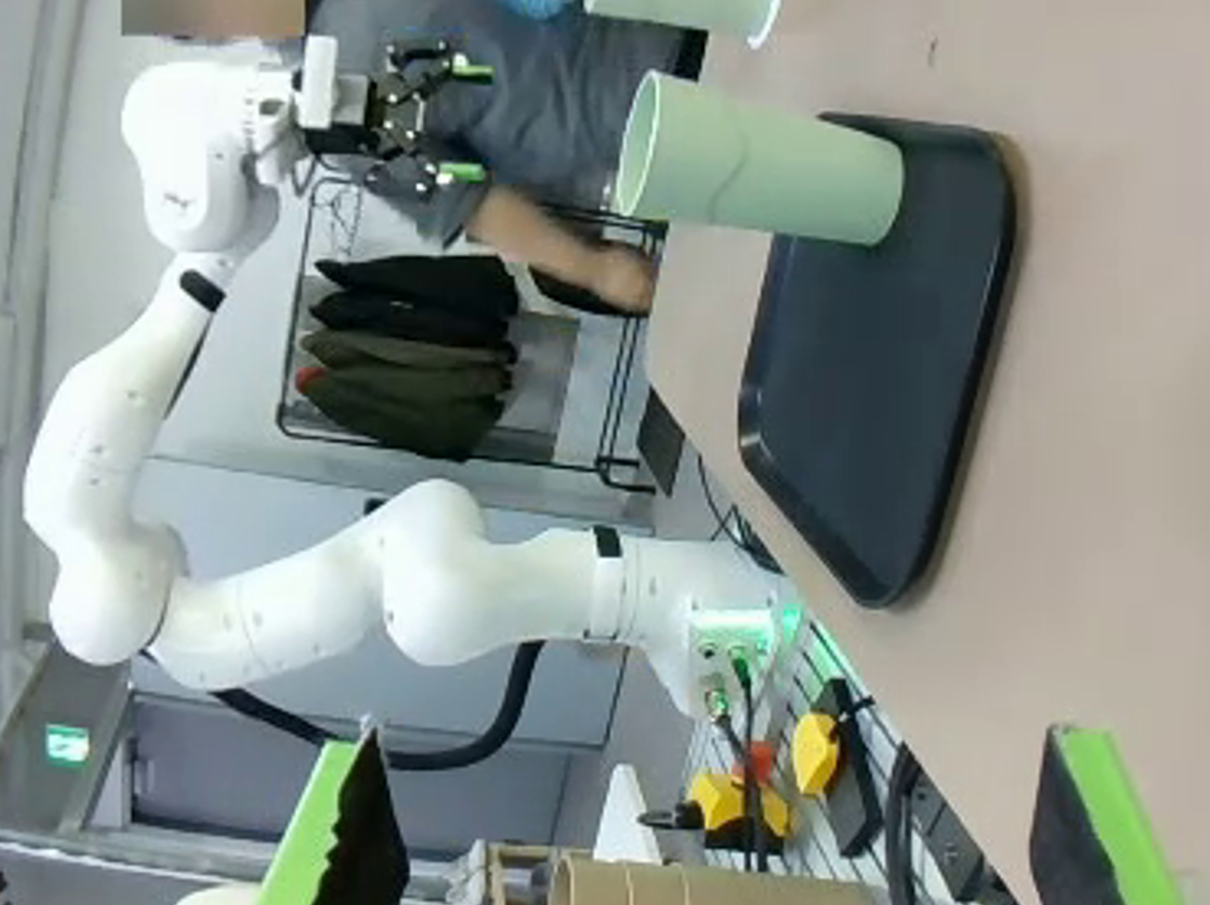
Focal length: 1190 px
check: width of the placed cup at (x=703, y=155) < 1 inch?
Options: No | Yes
No

